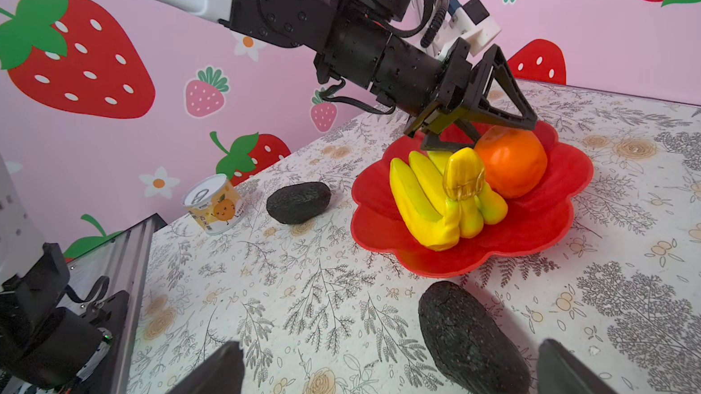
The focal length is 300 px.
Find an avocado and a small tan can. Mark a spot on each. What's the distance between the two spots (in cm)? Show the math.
Avocado: pixel (477, 357), depth ≈ 19.8 cm
Small tan can: pixel (214, 204), depth ≈ 46.9 cm
Gap across the image ≈ 34.1 cm
Depth gap = 46.9 - 19.8 = 27.1 cm
Distance = √(gap across the image² + depth gap²) = √(34.1² + 27.1²) = 43.6 cm
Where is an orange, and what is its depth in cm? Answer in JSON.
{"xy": [510, 150], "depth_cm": 29.5}
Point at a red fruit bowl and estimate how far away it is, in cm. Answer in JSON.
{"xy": [534, 226], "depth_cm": 27.2}
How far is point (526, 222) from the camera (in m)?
0.29
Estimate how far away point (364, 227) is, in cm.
32.3
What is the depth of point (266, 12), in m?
0.22
